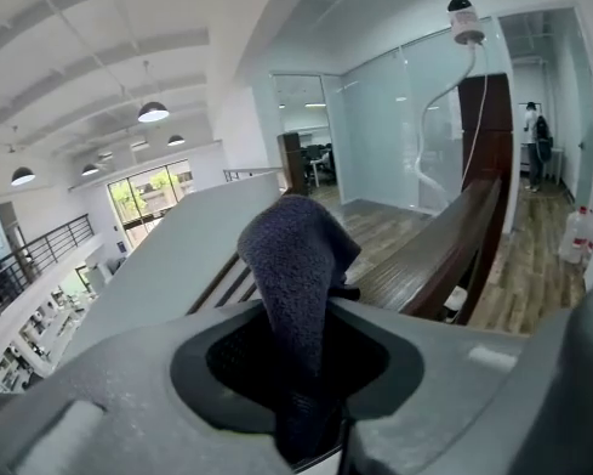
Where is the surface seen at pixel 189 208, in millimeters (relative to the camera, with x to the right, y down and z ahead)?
(-858, -214, 1344)

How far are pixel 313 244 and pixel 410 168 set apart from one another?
9.608 ft

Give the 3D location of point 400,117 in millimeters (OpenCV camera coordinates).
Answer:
(1490, -1652, 2032)

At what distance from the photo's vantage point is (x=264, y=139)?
2.31 metres

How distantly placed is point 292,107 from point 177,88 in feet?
10.29

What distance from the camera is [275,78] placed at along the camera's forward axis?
7.037ft

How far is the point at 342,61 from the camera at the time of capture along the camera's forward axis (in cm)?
221.9

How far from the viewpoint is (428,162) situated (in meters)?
2.03

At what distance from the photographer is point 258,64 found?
144.8cm

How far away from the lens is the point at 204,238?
143.8 centimetres

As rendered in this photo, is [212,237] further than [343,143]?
No

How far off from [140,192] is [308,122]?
553.8 cm

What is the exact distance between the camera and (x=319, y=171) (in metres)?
4.86

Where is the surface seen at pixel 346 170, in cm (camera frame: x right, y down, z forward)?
(92.5, -121.9, 316.6)

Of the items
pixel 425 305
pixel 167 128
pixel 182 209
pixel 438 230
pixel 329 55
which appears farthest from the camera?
pixel 167 128

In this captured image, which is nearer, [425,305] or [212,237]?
[425,305]

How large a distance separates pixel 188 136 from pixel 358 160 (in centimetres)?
517.3

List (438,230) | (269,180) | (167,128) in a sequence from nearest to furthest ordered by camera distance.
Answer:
(438,230)
(269,180)
(167,128)

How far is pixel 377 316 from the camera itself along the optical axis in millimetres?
79

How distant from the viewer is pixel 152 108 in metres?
1.97

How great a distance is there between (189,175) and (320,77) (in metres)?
5.20

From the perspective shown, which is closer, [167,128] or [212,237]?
[212,237]

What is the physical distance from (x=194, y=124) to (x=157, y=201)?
8.993 ft
